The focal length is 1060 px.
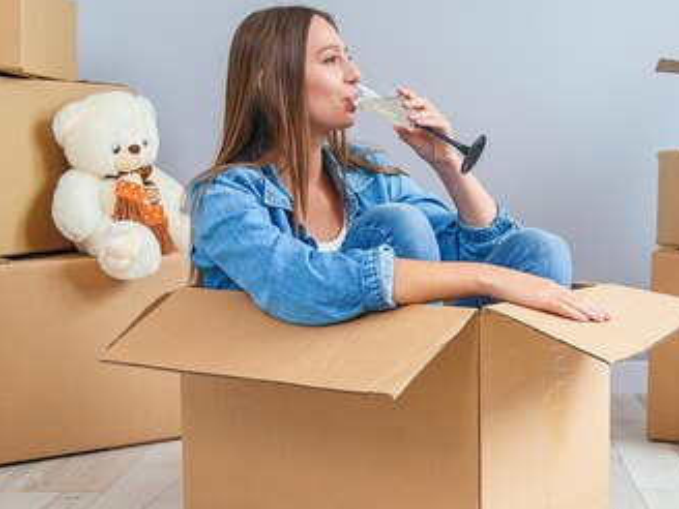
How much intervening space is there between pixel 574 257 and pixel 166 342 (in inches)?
44.5

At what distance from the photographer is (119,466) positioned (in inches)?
70.6

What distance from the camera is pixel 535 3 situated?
7.04ft

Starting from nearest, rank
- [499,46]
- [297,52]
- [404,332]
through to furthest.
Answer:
1. [404,332]
2. [297,52]
3. [499,46]

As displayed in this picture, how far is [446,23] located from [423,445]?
47.3 inches

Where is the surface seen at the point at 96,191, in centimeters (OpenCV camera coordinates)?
(-41, -11, 184)

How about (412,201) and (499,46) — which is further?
(499,46)

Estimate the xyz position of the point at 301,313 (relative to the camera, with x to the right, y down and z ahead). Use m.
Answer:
(-0.04, 0.07, 1.19)

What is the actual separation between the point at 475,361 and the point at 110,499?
72 centimetres

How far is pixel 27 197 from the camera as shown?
6.07 feet

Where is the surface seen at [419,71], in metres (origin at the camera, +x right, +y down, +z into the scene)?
(0.16, -0.38, 2.18)

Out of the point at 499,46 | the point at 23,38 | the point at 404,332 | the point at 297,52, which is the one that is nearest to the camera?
the point at 404,332

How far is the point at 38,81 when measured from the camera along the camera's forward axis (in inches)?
72.9

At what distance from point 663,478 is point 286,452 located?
0.64 metres

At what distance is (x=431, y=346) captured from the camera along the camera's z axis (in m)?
1.06

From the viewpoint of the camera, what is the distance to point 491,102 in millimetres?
2170

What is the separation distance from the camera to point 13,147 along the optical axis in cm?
182

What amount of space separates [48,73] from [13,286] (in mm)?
372

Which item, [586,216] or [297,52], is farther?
[586,216]

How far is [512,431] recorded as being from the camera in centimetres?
120

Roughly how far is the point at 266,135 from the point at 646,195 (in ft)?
3.39

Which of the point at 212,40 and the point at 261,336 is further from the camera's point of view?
the point at 212,40

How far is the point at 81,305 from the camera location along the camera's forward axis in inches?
73.2
